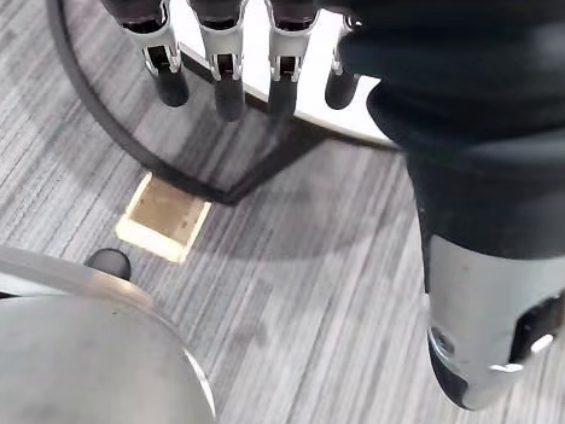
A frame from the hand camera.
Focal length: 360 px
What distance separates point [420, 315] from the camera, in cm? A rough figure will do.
It's 65 centimetres away.
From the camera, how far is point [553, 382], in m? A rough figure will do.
0.68 metres.
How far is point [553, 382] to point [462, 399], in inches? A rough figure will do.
Around 28 inches.
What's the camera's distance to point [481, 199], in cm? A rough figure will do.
8 centimetres or so.
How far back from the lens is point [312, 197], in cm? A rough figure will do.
Looks like 62 centimetres.
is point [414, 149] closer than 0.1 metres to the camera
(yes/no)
yes
